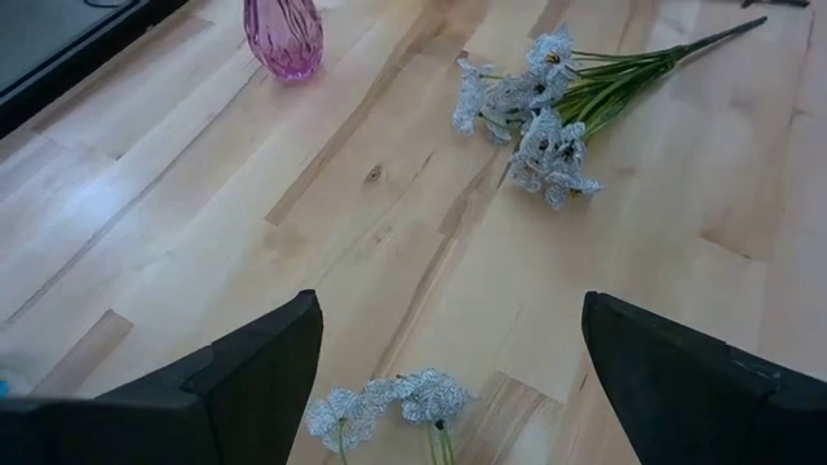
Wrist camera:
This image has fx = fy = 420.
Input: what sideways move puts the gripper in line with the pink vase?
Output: 0.111m to the left
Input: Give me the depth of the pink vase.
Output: 0.308m
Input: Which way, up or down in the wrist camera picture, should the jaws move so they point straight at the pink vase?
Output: Up
